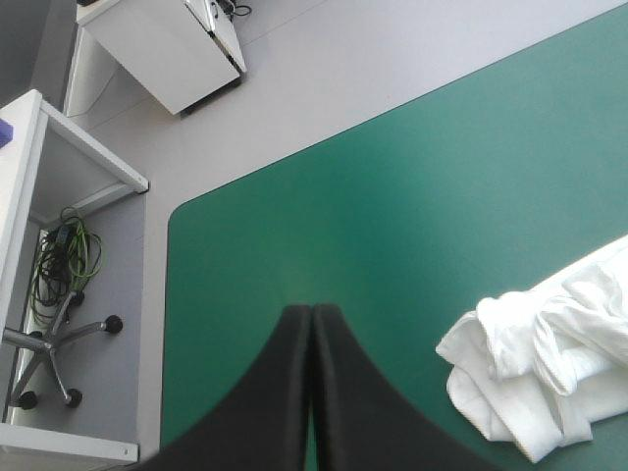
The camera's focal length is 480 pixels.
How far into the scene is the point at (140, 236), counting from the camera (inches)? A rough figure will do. approximately 77 in
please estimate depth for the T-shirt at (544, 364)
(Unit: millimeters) approximately 336 mm
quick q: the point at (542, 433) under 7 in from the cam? nope
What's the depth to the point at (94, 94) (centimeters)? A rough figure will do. approximately 272 cm
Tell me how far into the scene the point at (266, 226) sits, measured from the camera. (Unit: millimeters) approximately 653 mm
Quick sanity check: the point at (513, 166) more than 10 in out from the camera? yep
